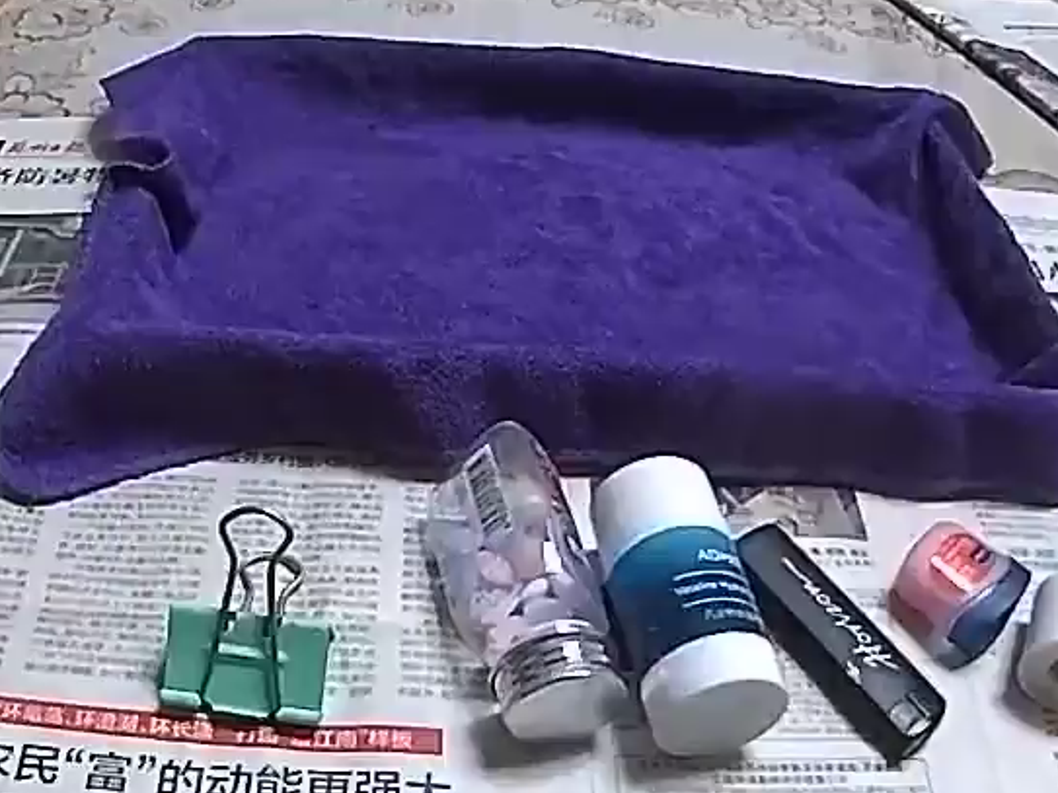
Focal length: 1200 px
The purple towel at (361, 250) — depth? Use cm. That's 42.9 cm.
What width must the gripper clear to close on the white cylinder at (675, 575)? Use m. About 0.035 m across.
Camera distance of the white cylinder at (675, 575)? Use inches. I'd estimate 11.5 in.
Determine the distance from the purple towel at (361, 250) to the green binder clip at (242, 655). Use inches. It comes to 7.2 in.
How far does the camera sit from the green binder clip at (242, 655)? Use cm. 30.6 cm, roughly.
